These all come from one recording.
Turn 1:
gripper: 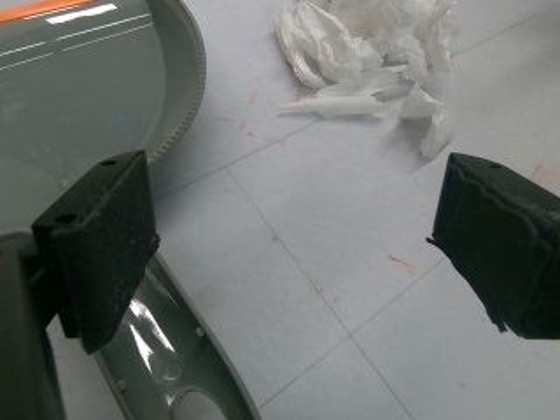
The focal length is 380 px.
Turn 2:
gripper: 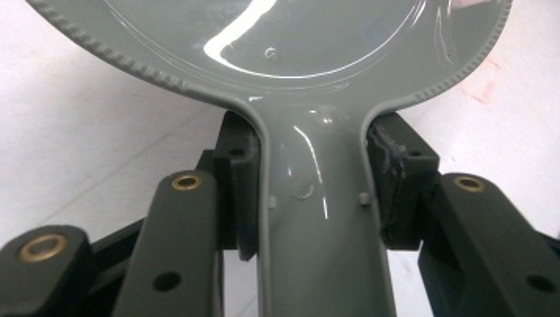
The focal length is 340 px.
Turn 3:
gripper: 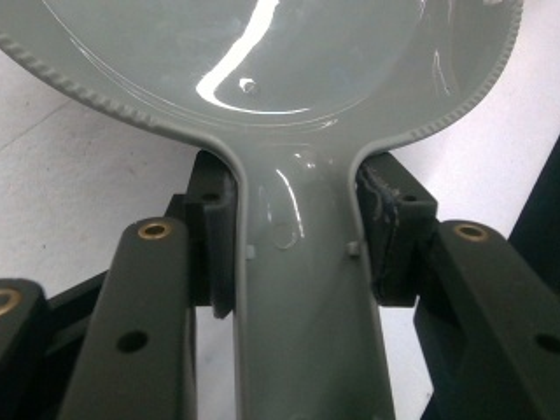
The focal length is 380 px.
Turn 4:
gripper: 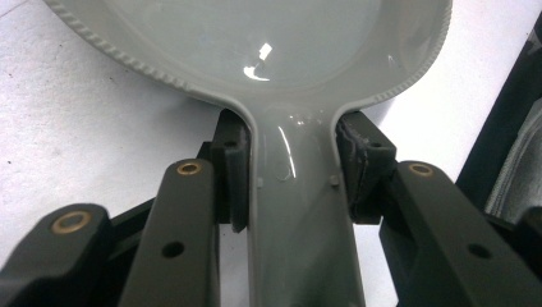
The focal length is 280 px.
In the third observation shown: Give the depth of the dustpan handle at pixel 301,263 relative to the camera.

8.9 cm

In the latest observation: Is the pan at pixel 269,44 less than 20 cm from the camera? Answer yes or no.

Yes

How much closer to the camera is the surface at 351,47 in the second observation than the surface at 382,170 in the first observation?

7.0 cm

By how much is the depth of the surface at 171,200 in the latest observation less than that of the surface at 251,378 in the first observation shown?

6.9 cm

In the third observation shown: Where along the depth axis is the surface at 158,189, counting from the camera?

15.7 cm

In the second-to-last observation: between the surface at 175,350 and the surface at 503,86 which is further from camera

The surface at 503,86

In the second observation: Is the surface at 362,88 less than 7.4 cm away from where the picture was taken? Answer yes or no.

No

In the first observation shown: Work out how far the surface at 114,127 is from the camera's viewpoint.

17.5 cm

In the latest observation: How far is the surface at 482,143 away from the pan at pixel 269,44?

22.8 cm

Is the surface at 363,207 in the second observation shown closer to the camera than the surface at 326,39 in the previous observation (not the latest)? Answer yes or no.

Yes

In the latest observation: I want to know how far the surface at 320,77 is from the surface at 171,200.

8.4 cm

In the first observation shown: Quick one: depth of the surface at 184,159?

17.3 cm

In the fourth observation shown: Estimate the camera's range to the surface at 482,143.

24.3 cm

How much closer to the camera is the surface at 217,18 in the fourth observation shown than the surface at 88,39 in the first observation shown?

8.2 cm

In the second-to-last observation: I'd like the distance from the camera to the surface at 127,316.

5.6 cm

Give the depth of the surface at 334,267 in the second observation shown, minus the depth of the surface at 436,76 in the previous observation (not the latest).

-4.7 cm

